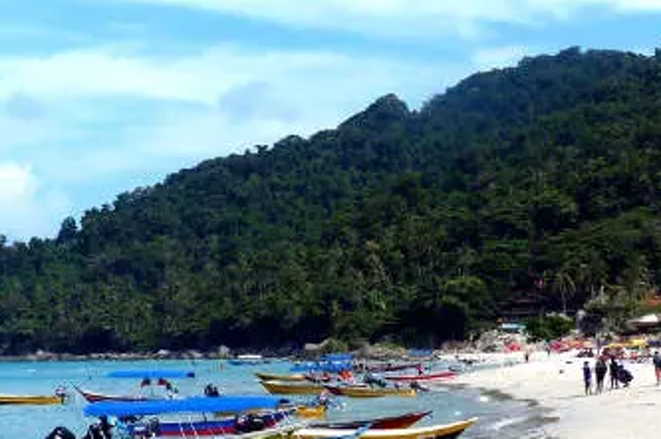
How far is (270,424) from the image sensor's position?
1252 inches

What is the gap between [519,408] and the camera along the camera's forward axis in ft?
144

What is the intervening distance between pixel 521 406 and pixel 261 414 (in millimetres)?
15715

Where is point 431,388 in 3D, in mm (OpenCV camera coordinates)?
(5739, 9511, 63391)

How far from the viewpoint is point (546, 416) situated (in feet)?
125

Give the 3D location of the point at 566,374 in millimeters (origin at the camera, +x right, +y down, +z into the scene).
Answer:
(13336, 8773, 62738)

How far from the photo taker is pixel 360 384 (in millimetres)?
57298

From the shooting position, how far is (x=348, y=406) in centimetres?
4886

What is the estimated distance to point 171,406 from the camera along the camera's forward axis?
1081 inches

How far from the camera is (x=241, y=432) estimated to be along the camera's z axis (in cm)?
3097

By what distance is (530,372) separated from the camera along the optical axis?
224 feet

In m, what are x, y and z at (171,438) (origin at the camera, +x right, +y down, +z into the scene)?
(-3.95, 5.55, 29.42)

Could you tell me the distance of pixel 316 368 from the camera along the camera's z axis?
241 ft
